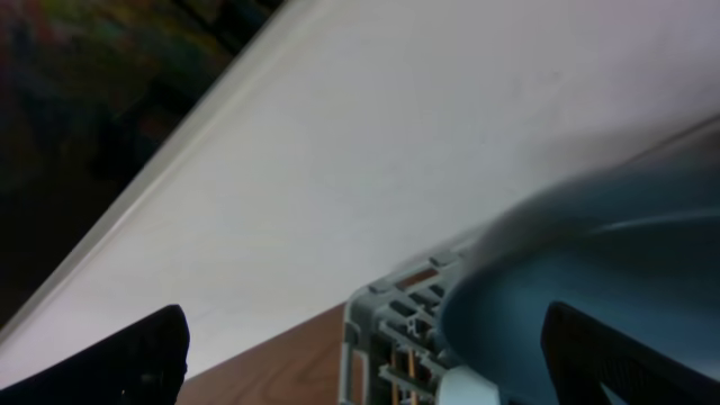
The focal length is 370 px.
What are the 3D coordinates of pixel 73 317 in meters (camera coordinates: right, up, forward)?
(-0.557, -0.231, 0.711)

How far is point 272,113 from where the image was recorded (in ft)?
1.343

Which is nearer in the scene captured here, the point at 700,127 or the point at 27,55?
the point at 700,127

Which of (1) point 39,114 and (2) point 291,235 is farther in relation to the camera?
(1) point 39,114

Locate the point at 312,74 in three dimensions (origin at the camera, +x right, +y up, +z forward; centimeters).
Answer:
(-4.6, 13.1, 38.1)

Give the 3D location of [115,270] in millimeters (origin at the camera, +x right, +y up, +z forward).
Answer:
(-404, -117, 606)

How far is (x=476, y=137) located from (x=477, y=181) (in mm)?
66

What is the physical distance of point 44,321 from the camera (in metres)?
0.724

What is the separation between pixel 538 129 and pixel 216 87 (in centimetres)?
37.3

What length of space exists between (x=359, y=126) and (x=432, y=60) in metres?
0.106

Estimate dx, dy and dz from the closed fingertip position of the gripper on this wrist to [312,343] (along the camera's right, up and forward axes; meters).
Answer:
(-0.080, -0.222, 0.559)

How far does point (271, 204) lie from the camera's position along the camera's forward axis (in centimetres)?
49.9

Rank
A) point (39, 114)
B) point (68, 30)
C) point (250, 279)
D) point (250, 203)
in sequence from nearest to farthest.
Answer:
point (250, 203) < point (250, 279) < point (39, 114) < point (68, 30)

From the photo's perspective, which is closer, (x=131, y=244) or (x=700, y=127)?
(x=700, y=127)

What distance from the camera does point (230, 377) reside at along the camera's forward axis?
2.531 feet

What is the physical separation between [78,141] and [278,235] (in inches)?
53.64

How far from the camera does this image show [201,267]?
59.6 cm

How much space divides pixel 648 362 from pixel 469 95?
0.362 meters

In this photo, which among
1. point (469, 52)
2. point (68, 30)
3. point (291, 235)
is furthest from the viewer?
point (68, 30)

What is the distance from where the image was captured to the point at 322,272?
23.52 inches

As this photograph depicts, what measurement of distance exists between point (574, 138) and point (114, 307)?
2.640 feet

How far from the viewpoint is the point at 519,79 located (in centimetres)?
37.7

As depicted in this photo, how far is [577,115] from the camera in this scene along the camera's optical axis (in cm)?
40.0

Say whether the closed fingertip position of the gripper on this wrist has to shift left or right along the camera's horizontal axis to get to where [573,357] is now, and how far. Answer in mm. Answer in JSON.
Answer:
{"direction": "right", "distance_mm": 50}

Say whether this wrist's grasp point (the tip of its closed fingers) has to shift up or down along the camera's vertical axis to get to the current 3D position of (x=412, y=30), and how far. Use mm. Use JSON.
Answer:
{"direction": "up", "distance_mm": 198}

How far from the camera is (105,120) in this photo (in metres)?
1.503

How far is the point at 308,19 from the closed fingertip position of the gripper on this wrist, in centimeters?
33.7
